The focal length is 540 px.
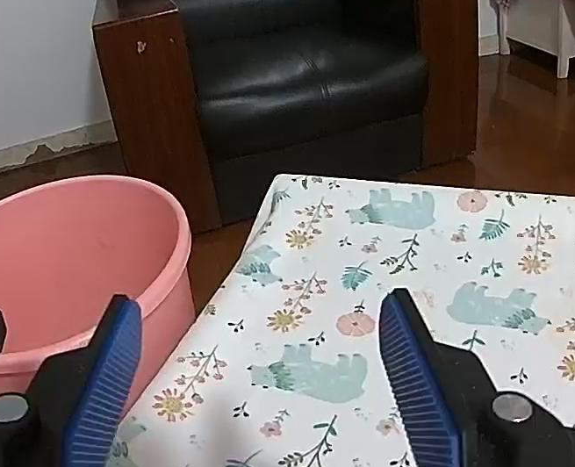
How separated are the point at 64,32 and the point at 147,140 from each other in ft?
2.66

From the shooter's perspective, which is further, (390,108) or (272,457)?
(390,108)

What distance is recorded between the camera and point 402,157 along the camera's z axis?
1.35 meters

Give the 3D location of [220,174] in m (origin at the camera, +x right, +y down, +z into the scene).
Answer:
(-0.151, -0.134, 1.216)

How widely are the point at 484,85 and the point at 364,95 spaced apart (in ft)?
3.01

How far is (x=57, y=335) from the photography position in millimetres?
498

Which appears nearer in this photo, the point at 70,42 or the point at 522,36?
the point at 70,42

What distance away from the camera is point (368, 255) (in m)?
0.39

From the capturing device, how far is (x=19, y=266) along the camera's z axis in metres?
0.46

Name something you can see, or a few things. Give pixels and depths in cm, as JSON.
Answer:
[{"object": "floral cloth", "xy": [565, 377], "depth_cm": 27.1}]

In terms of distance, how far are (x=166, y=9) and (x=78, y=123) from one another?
931 millimetres

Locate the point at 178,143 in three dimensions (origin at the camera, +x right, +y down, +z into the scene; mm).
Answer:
(-235, -192, 1140)

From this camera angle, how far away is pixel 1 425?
7.3cm

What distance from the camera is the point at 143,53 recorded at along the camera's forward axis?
1014 millimetres

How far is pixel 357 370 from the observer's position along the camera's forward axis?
0.998ft

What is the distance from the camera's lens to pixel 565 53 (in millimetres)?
1818

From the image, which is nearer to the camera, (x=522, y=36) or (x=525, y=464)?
(x=525, y=464)

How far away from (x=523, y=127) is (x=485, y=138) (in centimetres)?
15.4
